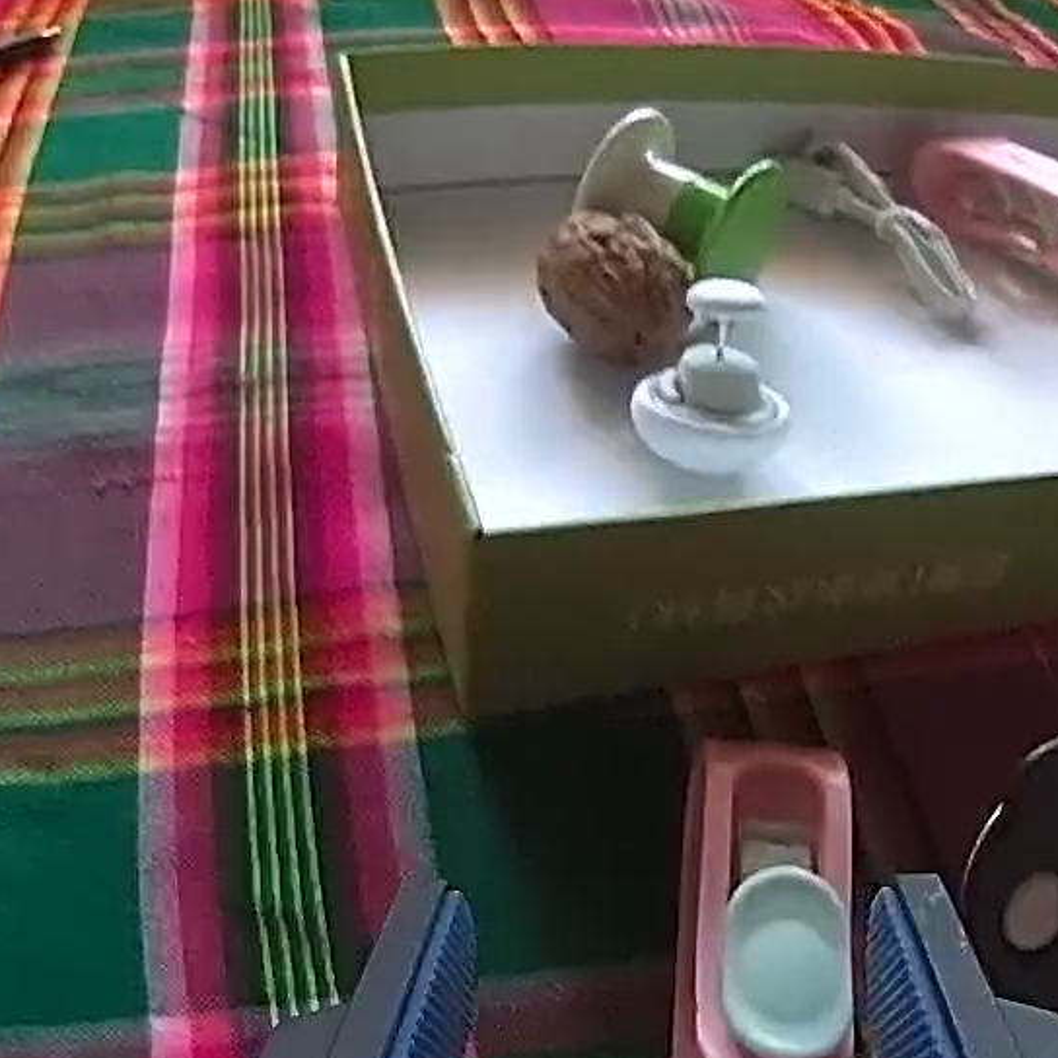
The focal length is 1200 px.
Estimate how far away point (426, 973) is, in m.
0.103
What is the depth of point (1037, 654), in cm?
19.0
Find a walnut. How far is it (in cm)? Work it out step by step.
Position in the image: (605, 269)
Endpoints: (568, 335), (664, 238)
Size in the image = √((664 − 568)² + (335 − 238)²) = 136 px
True size ≈ 2.4 cm
Distance = focal length × true size ÷ size in the image = 1200 × 2.4 ÷ 136 = 21.2 cm
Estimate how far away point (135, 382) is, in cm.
20.1
